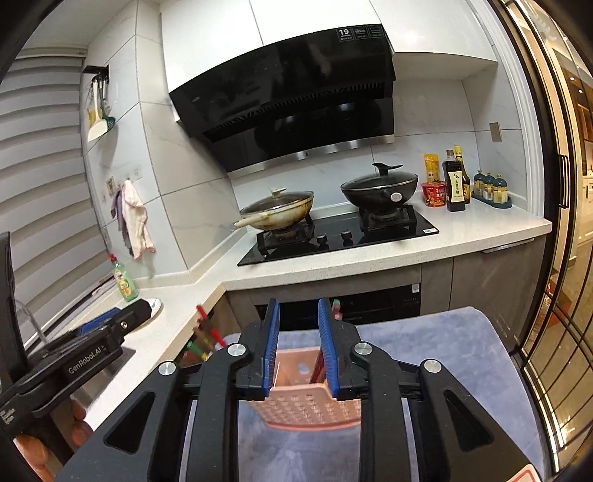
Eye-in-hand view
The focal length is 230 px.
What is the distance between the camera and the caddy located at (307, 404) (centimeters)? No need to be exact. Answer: 25 centimeters
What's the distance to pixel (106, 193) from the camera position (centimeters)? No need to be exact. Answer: 76 centimeters
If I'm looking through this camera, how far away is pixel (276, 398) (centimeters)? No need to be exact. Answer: 26 centimeters
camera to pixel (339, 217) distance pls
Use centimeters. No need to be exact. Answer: 113 centimeters
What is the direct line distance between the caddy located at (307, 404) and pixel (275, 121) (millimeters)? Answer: 1049 millimeters
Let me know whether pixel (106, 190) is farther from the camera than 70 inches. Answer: no
